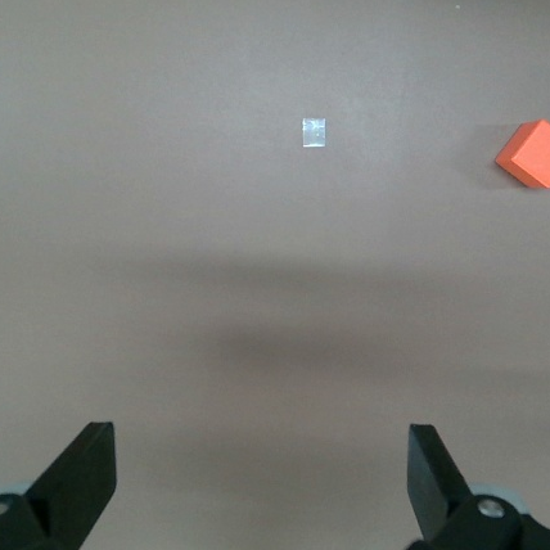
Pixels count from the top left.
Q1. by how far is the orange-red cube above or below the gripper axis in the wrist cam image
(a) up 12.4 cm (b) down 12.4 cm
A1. a

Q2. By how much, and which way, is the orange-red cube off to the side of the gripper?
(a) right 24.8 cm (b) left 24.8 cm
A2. a

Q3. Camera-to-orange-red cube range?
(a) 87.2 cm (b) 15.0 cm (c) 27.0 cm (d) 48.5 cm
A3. d

